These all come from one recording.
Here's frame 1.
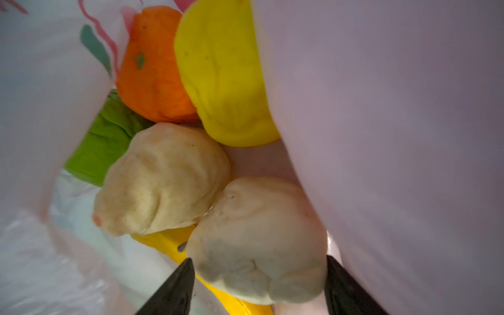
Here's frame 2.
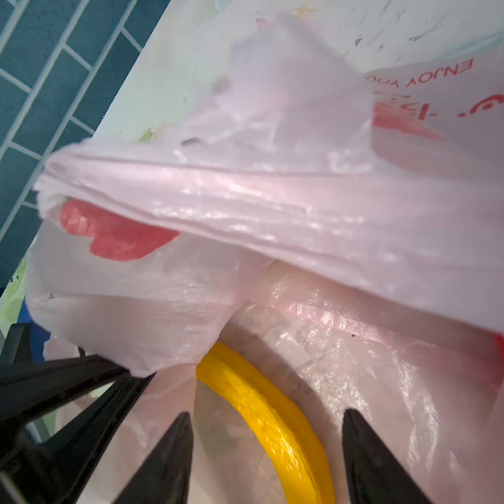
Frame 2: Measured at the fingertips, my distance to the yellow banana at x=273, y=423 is 0.086 m.
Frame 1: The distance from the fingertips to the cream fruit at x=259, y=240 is 0.022 m.
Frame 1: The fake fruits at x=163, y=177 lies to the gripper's left.
